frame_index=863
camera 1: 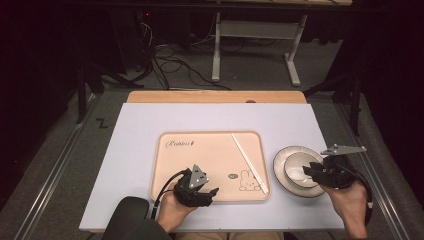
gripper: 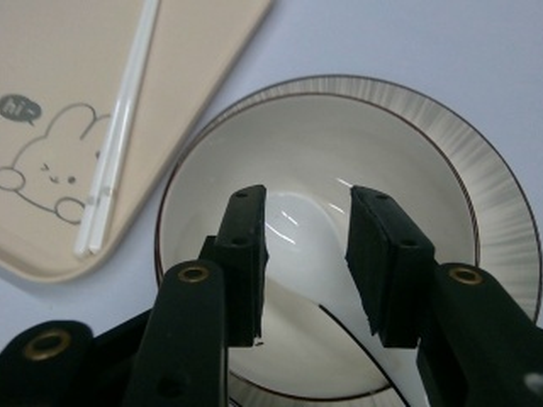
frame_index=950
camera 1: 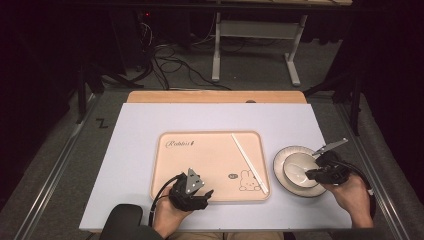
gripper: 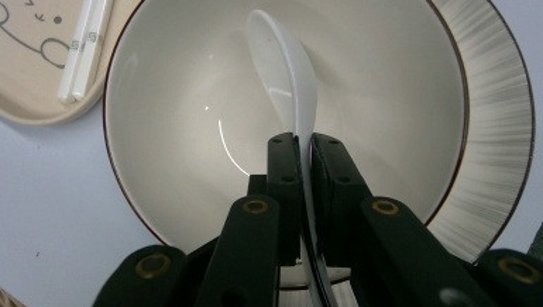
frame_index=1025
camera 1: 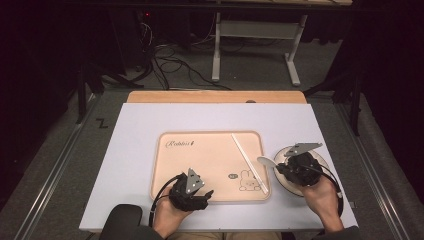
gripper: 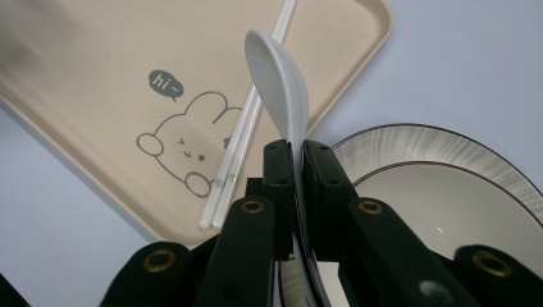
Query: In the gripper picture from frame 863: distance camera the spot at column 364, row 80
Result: around 0.208 meters
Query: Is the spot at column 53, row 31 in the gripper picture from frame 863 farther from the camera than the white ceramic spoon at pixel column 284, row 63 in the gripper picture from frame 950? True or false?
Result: true
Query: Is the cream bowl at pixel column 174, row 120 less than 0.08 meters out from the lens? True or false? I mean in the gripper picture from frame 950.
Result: false
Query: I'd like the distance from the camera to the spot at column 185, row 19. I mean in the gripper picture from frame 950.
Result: around 0.147 meters
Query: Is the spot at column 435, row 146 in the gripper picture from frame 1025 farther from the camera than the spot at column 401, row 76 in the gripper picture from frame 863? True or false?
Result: false
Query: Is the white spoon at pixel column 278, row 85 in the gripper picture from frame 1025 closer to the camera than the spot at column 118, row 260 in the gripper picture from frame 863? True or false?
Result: true
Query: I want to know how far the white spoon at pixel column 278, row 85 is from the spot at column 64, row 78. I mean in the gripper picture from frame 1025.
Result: around 0.187 meters
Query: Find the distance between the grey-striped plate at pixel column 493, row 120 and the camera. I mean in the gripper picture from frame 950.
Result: around 0.145 meters
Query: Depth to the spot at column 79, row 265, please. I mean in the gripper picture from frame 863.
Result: around 0.203 meters
